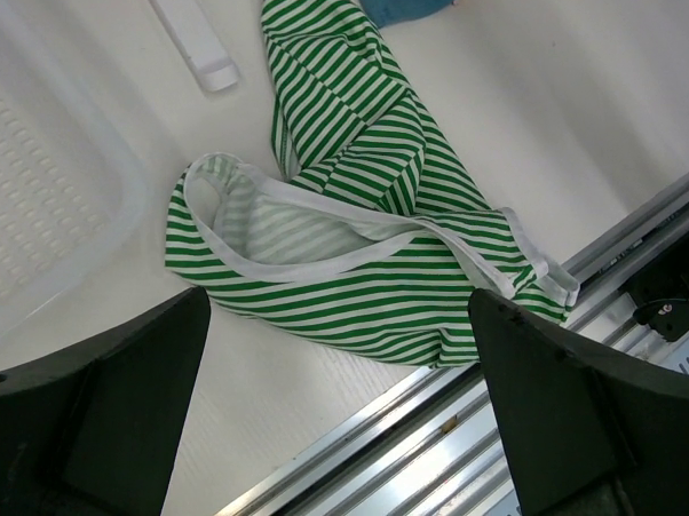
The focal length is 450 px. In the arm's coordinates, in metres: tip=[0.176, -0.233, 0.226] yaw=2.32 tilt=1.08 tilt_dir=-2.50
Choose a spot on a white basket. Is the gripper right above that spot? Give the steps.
White basket: at (63, 184)
Going straight down, the gripper lands at: (294, 320)
Gap right in the picture ≈ -0.178 m
Gap up in the picture ≈ 0.099 m
Picture right, in the arm's axes = (cos(yaw), sin(yaw)) = (cos(2.32), sin(2.32)) = (-0.681, 0.732)
Picture up, in the arm's axes = (-sin(yaw), cos(yaw)) = (-0.732, -0.681)
Move = gap right * picture right + gap up * picture up = -0.178 * (-0.681, 0.732) + 0.099 * (-0.732, -0.681) = (0.049, -0.198) m
Goal = tip + move = (0.176, -0.233) + (0.049, -0.198) = (0.225, -0.431) m
Length of the move = sqrt(0.049^2 + (-0.198)^2) = 0.204 m
Lined up (within 0.02 m)? 0.204 >= 0.02, so no
